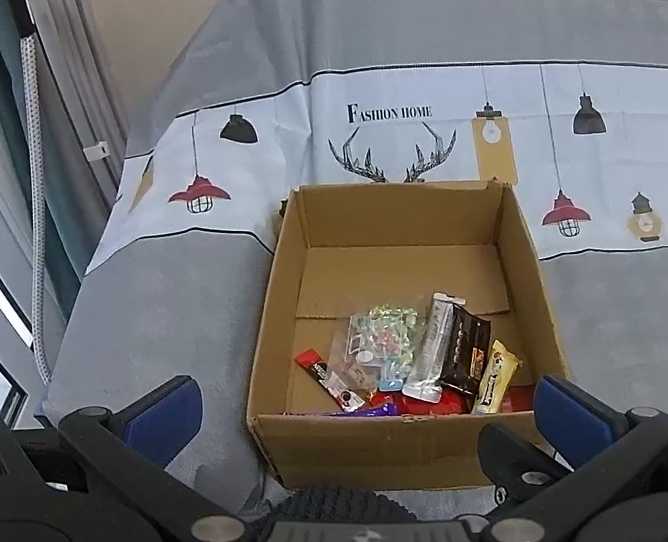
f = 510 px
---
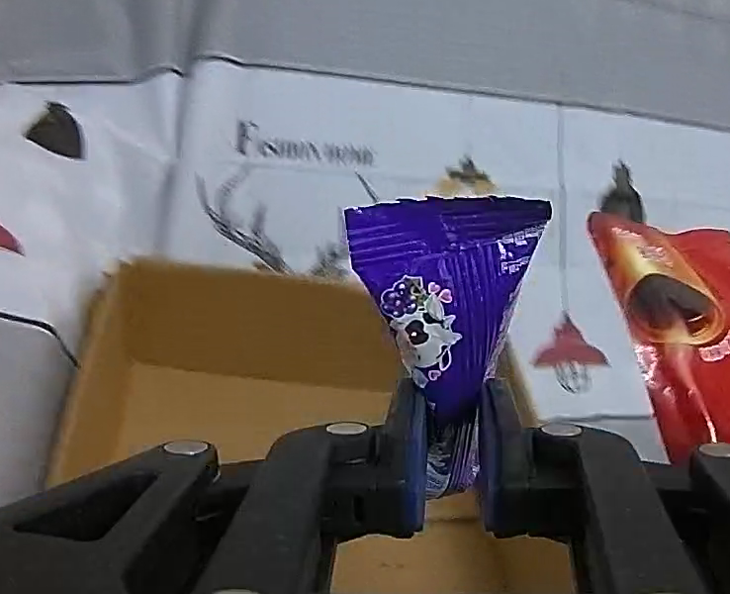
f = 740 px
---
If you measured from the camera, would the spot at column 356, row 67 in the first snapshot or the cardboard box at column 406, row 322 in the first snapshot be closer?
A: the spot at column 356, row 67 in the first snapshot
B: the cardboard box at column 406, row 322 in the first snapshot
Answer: B: the cardboard box at column 406, row 322 in the first snapshot
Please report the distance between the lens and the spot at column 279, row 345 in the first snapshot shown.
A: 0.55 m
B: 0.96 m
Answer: A: 0.55 m
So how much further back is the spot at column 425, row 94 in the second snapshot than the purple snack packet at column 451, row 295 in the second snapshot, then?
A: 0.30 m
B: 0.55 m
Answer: B: 0.55 m
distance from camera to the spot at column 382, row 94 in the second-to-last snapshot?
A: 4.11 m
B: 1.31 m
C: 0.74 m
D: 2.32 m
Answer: C: 0.74 m
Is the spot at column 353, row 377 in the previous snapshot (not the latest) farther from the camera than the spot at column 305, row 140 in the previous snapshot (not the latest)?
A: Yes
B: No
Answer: B: No
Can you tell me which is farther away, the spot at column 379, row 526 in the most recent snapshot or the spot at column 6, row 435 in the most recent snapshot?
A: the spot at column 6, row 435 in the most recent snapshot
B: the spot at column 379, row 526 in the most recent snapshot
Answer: A: the spot at column 6, row 435 in the most recent snapshot
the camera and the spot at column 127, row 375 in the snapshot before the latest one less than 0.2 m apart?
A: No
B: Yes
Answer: A: No
